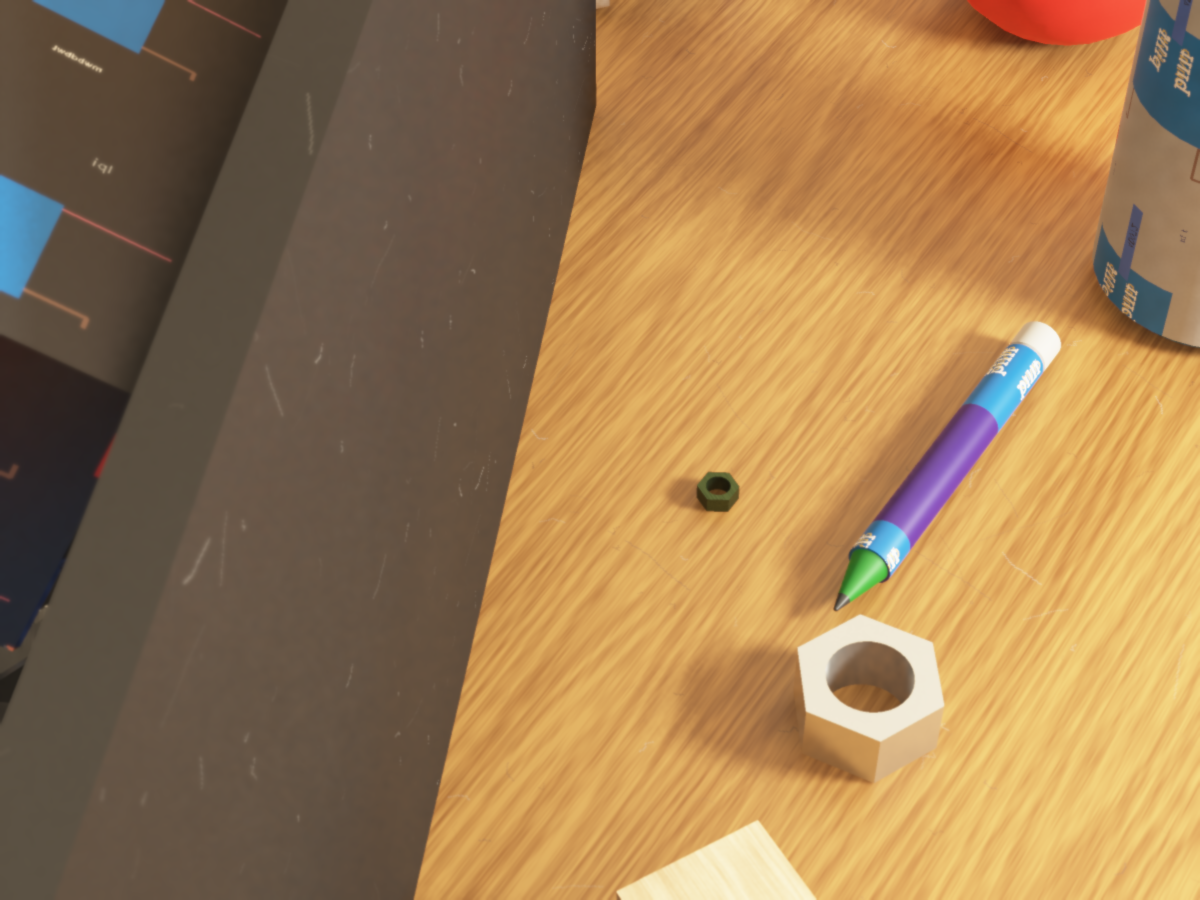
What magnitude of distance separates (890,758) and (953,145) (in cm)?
23.4

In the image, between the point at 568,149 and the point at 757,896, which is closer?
the point at 757,896

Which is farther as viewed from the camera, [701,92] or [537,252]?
[701,92]

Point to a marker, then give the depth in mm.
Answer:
(947, 461), 581 mm

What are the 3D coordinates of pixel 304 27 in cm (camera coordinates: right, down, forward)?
(-4.8, -6.8, 36.3)

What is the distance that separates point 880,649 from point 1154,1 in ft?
0.589

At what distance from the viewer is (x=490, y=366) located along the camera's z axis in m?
0.537

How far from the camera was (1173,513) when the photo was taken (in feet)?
1.916

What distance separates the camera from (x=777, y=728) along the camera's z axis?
53.8cm

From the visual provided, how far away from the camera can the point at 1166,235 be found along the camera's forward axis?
59.8 centimetres

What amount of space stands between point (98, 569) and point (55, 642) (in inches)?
0.48

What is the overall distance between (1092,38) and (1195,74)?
0.458 feet

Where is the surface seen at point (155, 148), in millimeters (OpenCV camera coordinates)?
(-73, -50, 371)

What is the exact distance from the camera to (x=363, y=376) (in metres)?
0.391

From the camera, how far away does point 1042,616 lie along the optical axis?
0.561 m

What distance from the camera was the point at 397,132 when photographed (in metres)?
0.399

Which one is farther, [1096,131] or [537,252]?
[1096,131]

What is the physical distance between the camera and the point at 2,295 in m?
0.324
